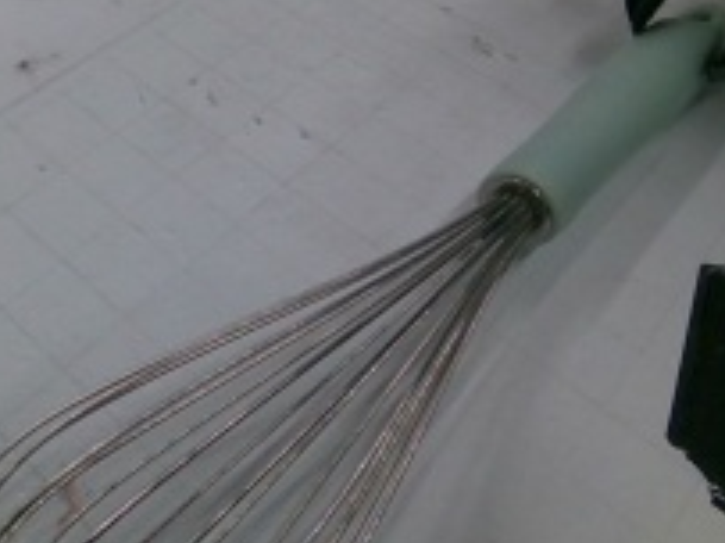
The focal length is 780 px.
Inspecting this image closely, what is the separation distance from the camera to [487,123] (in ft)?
0.79

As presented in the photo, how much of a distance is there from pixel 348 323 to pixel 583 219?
7.6cm

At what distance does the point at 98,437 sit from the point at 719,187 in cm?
18.7

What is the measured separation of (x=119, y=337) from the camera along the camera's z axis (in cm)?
17.8

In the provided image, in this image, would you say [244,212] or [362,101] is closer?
[244,212]

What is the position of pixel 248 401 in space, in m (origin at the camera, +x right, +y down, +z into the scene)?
(-0.026, 0.030, 0.176)

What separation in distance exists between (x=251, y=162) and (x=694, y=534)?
0.14 meters

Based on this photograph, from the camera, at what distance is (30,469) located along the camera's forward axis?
157 mm

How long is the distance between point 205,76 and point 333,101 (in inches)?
1.59

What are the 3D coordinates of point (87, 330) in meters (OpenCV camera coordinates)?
(-0.066, 0.014, 0.178)

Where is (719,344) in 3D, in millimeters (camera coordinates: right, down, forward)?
(40, 8, 97)

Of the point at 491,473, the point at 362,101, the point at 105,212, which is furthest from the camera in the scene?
the point at 362,101

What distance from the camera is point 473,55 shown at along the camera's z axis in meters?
0.26

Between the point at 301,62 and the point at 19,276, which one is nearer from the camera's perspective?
the point at 19,276

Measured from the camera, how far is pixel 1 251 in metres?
0.19

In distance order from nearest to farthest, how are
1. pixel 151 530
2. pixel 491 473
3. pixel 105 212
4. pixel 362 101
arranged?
pixel 151 530 → pixel 491 473 → pixel 105 212 → pixel 362 101

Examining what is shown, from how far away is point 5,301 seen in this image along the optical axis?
178 mm

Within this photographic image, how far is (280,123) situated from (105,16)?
74mm

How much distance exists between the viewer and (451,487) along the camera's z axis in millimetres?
174

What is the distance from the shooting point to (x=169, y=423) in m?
0.17

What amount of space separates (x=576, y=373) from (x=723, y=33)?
0.13m

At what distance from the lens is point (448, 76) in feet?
0.82
